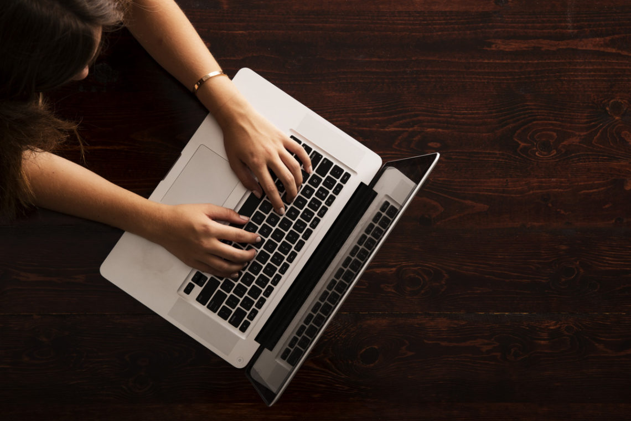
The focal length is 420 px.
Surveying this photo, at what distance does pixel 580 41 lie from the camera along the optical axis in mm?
939

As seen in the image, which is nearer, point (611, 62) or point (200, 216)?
point (200, 216)

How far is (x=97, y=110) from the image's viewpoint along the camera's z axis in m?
0.89

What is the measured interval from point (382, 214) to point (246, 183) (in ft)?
0.86

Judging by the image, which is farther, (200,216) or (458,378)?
(458,378)

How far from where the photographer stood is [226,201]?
804 millimetres

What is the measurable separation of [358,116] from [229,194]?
1.07 feet

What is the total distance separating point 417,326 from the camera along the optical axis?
914 mm

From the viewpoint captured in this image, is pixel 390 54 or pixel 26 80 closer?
pixel 26 80

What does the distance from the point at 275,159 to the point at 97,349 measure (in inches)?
21.3

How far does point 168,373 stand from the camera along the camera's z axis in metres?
0.88

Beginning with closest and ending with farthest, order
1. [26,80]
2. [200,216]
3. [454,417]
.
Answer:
1. [26,80]
2. [200,216]
3. [454,417]

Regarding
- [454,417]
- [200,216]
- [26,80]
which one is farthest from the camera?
[454,417]

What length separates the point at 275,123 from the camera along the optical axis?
82 centimetres

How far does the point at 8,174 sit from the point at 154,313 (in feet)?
1.22

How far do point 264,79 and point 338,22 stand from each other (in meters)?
0.22

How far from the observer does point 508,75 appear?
934 mm

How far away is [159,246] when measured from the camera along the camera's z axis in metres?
0.79

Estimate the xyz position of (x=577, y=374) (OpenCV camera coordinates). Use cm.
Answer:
(57, 36, 92)

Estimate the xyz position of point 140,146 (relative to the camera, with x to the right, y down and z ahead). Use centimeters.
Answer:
(-37, -13, 89)

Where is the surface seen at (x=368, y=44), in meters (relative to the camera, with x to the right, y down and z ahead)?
(0.11, -0.36, 0.92)

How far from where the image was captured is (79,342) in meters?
0.87

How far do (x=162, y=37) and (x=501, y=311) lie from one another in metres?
0.89
